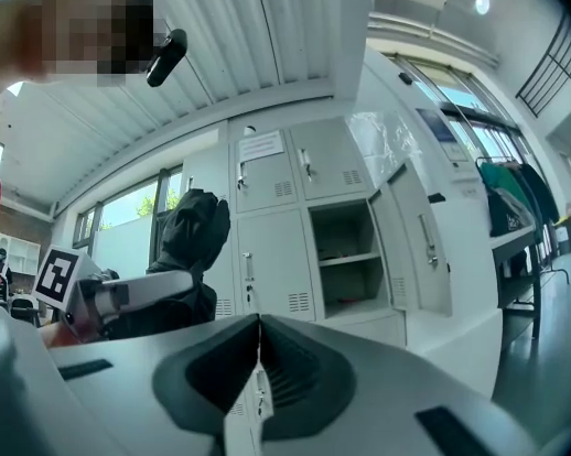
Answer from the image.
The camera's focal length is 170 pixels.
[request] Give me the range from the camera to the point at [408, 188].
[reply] About 427 mm.
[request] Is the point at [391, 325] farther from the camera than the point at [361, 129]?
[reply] No.
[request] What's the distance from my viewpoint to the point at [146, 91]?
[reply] About 1023 mm.
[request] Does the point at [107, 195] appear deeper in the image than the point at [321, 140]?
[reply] Yes.
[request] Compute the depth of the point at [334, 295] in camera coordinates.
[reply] About 921 mm.
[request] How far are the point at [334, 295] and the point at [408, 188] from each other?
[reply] About 706 mm.
